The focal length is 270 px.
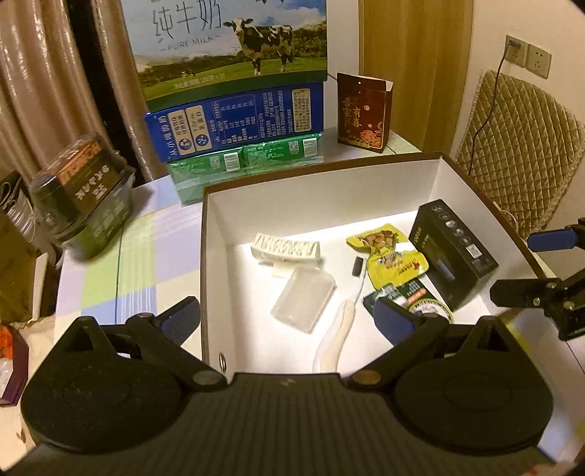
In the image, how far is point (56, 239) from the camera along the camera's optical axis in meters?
0.325

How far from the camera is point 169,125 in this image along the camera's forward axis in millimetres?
368

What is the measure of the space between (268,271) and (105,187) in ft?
1.018

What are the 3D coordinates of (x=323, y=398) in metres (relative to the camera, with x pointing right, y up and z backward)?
(0.008, -0.037, -0.054)

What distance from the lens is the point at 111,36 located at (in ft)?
2.518

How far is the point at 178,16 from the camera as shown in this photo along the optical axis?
24.1 cm

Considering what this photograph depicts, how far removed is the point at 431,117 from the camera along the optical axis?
78.1 cm

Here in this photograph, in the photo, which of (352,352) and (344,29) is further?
(344,29)

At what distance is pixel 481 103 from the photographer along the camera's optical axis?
0.650 metres

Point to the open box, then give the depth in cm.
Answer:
[366,190], 37.3 cm

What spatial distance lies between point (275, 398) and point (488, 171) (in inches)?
39.08

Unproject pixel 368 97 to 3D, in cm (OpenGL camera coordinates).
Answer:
(15.4, 26.4, -46.5)

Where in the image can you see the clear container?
[83,190]

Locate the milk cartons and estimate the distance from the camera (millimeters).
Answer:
(233, 121), 387 millimeters

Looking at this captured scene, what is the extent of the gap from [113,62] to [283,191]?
1.167m

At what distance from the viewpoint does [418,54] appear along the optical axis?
0.595m

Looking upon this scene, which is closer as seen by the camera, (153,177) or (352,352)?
(352,352)

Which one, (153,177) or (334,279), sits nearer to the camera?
(334,279)

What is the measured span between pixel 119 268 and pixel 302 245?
30.7 centimetres

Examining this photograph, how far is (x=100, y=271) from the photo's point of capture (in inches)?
15.32
